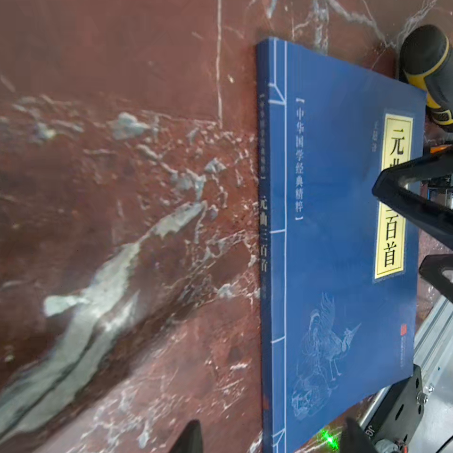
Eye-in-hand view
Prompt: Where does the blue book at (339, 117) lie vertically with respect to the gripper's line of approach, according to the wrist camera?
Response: up by 7.3 cm

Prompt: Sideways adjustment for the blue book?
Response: right by 3.4 cm

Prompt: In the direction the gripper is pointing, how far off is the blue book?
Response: approximately 10.4 cm

